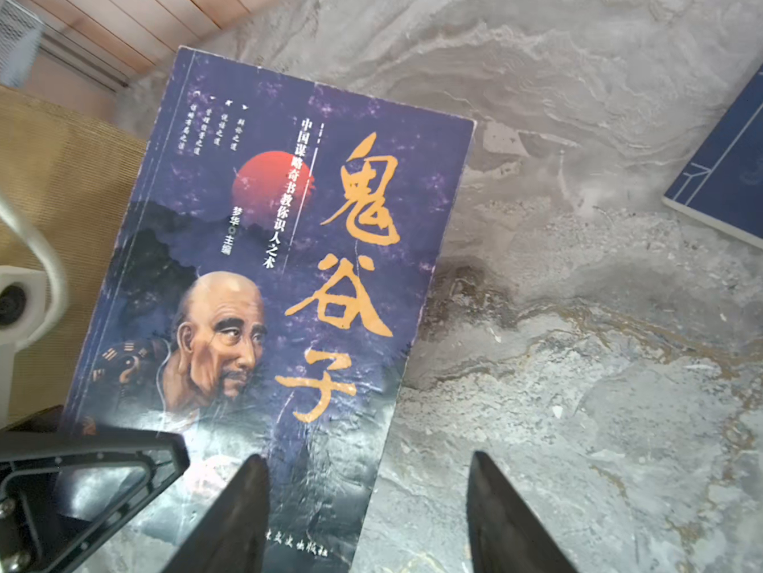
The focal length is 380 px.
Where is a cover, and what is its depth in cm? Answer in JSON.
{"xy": [253, 332], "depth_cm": 16.2}
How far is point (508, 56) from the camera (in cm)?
27.4
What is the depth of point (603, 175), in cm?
22.1
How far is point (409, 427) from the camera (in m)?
0.250
